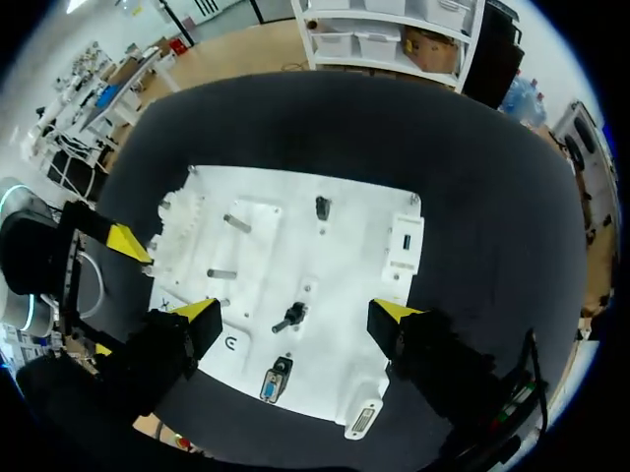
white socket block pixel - 405,243
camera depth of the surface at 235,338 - 180mm
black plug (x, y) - 289,316
